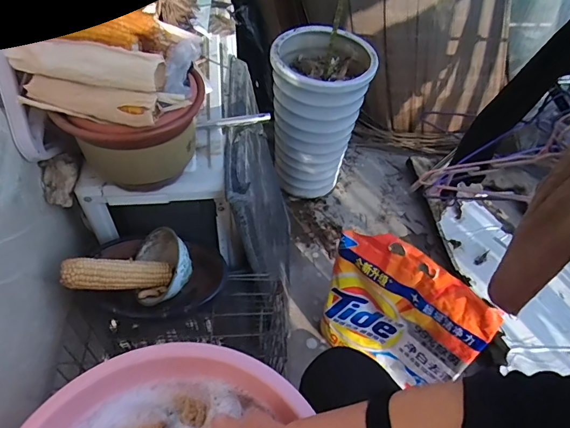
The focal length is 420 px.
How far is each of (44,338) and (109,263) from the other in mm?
139

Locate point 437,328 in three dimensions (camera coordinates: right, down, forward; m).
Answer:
(0.295, 0.221, 0.815)

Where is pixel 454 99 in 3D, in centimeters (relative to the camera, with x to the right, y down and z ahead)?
(57.0, -38.2, 141.0)

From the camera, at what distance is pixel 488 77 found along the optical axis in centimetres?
137.2

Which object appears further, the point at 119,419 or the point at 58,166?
the point at 58,166

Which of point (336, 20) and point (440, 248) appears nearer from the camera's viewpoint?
point (336, 20)

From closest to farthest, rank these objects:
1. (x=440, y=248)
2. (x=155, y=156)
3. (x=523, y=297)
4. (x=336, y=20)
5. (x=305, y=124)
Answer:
(x=155, y=156)
(x=523, y=297)
(x=336, y=20)
(x=305, y=124)
(x=440, y=248)

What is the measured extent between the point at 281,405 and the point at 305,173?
86.5 centimetres

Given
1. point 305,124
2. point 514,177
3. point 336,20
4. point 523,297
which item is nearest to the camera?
point 523,297

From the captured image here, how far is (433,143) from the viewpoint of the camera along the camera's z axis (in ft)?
4.99

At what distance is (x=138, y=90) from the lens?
18.86 inches

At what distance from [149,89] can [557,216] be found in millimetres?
692

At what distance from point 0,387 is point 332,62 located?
1.01m

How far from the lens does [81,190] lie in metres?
0.64

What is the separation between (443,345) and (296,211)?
0.65 meters

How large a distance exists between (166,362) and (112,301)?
0.22 m

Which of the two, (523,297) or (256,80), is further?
(256,80)

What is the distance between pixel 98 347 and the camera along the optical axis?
2.601ft

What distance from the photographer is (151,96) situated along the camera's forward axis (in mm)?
484

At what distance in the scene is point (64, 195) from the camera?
2.093 ft

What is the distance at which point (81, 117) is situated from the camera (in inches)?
19.83

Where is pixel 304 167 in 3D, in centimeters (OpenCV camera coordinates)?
(5.7, -13.9, 125.3)

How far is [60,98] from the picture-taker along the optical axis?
0.49 m
